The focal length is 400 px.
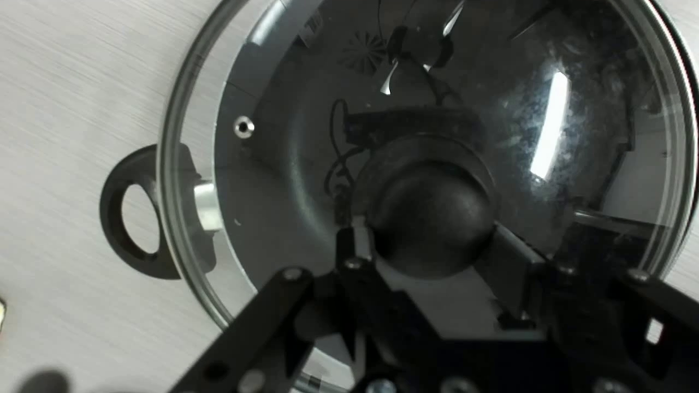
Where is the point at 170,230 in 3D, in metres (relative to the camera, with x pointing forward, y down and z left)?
(0.208, 0.017, 0.093)

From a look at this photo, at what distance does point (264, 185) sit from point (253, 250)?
37 mm

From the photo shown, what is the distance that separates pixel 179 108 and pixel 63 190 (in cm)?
25.0

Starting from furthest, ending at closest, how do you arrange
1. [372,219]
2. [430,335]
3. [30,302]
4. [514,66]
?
[30,302] > [514,66] > [372,219] > [430,335]

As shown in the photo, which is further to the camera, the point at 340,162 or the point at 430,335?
the point at 340,162

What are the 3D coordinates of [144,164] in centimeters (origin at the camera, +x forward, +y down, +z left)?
(23.0, -2.0, 11.8)

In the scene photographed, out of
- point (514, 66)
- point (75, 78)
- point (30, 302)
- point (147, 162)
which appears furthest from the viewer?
point (30, 302)

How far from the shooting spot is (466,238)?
0.502 ft

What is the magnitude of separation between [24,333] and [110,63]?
11.85 inches

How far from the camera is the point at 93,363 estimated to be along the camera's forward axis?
1.351 feet

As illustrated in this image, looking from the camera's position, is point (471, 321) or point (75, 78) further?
point (75, 78)

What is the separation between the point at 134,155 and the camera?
0.768ft

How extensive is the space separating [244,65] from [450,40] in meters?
0.103

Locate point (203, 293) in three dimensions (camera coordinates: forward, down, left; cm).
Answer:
(21.3, 5.1, 7.8)

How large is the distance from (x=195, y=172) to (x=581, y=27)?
205 mm

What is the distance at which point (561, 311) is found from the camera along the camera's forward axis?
0.096 m

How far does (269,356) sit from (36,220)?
1.325 feet

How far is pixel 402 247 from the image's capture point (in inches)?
6.14

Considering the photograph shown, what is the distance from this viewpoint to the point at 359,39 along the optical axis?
0.656ft

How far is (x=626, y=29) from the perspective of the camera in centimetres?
18.8

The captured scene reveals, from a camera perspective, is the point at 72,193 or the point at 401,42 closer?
the point at 401,42

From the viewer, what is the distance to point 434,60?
0.653ft

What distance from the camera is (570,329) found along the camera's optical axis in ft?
0.294
